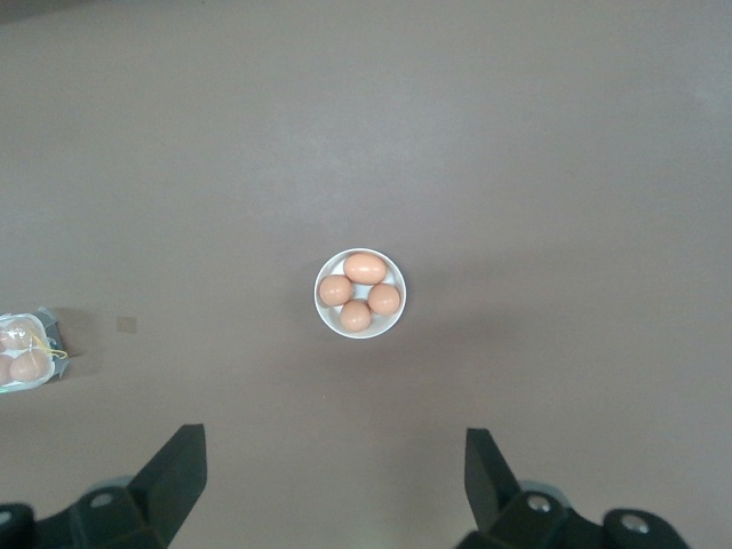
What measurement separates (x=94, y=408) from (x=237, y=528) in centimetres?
28.4

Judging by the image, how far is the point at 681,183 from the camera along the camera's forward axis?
0.589 m

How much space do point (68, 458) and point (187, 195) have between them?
44.6 centimetres

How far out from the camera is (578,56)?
56.8 cm

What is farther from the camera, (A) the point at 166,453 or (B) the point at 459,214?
(B) the point at 459,214

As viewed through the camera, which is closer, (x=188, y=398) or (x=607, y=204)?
(x=607, y=204)

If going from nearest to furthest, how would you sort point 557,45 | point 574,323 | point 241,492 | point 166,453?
point 166,453, point 557,45, point 574,323, point 241,492

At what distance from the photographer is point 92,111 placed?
0.591m

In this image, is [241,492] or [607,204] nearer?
[607,204]

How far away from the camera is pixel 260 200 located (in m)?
0.604

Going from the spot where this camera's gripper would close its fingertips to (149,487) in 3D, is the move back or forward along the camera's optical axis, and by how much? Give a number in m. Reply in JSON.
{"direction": "back", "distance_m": 0.051}

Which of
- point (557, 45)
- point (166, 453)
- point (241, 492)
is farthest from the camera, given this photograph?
point (241, 492)

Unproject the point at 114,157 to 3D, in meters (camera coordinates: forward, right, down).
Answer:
(0.599, -0.347, -0.163)

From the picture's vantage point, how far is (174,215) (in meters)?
0.610

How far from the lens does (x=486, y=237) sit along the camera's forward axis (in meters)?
0.606

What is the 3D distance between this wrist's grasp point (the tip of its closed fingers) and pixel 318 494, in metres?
0.579

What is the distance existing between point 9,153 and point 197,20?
0.317 metres

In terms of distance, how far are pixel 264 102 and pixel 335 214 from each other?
17.4 cm

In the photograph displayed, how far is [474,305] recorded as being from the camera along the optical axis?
0.621 meters

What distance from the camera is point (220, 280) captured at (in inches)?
24.51

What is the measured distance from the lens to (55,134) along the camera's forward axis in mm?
596

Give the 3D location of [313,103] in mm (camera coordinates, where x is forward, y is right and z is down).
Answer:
(583, -73, -228)

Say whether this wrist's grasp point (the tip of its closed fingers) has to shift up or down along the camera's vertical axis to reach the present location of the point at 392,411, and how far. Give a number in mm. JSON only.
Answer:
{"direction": "down", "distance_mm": 138}

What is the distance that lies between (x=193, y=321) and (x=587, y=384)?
0.573 meters

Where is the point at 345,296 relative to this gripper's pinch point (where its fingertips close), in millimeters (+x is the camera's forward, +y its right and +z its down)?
(406, -19, -33)

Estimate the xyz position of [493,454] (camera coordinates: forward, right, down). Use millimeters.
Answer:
(129, 37, 52)

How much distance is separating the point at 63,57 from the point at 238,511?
690 mm
